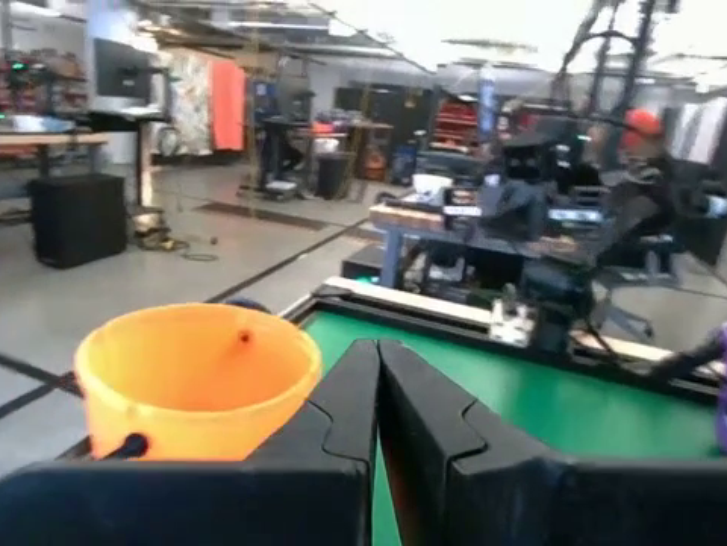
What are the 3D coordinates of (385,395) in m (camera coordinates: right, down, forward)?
(0.004, 0.021, 0.087)

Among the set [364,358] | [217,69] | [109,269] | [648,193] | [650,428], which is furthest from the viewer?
[217,69]

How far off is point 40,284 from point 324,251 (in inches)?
87.55

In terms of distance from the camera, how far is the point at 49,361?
2.17m

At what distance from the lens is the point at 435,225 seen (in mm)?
1832

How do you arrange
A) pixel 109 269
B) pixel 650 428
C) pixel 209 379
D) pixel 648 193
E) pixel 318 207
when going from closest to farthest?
pixel 209 379, pixel 650 428, pixel 648 193, pixel 109 269, pixel 318 207

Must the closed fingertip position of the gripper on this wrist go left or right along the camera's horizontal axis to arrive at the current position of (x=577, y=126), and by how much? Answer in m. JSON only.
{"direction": "right", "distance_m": 0.242}

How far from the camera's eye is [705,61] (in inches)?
173.89

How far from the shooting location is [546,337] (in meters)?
0.73

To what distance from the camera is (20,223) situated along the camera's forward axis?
3577 millimetres

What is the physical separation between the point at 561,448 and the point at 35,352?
97.44 inches

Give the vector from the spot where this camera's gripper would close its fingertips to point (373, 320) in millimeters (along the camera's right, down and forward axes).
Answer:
(11, 57, 688)

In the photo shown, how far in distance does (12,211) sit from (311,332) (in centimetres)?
396.6

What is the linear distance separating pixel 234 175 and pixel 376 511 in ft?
19.17

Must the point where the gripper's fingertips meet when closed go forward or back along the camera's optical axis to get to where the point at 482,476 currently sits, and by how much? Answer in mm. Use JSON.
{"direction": "back", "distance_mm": 58}

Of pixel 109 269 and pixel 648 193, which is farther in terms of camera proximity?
pixel 109 269

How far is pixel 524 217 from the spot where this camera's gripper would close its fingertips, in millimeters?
458

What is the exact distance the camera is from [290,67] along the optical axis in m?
5.67

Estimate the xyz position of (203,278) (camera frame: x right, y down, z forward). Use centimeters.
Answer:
(-114.3, 3.8, 344.5)

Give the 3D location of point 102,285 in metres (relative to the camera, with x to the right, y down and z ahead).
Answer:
(-1.714, 0.084, 3.111)

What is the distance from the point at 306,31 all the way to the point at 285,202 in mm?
1963

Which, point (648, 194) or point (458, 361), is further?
point (648, 194)

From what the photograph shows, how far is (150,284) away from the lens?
127.52 inches

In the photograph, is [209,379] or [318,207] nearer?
[209,379]

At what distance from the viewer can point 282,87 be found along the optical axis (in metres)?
5.70

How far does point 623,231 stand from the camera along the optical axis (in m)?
0.80
